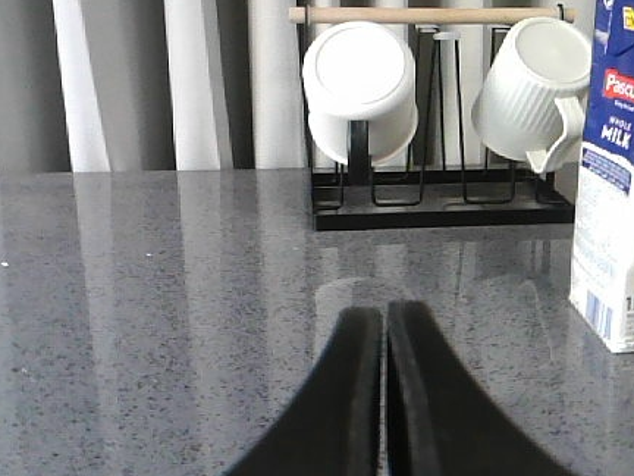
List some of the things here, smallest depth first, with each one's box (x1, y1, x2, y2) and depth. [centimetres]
- white mug: [302, 22, 418, 166]; 53.8 cm
- white mug: [471, 18, 591, 175]; 55.2 cm
- black dish rack: [305, 24, 574, 231]; 63.0 cm

